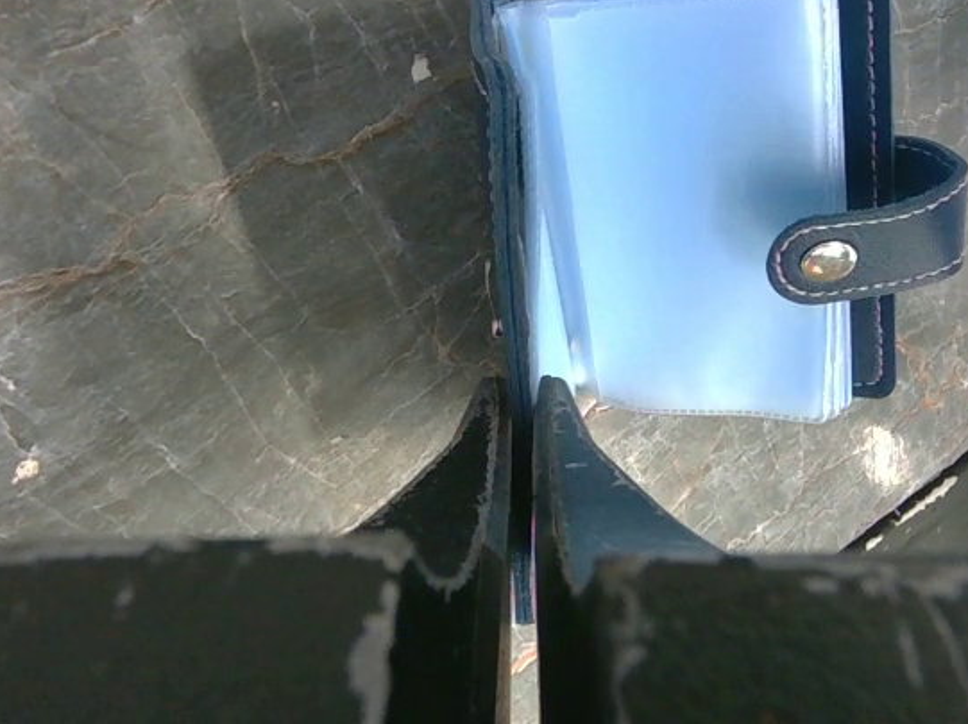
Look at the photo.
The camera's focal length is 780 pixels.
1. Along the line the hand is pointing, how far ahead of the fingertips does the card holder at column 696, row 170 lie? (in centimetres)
1.8cm
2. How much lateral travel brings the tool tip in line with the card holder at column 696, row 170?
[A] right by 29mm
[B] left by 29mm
[A]
